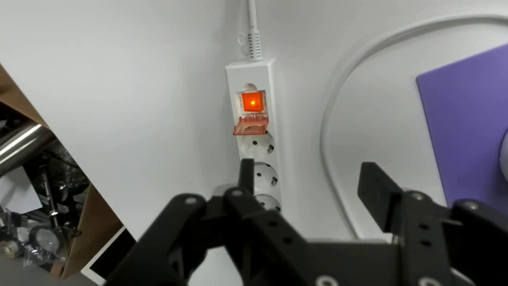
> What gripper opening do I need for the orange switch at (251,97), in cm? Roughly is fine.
Roughly 2 cm
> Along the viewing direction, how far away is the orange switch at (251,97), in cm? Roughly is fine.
Roughly 30 cm
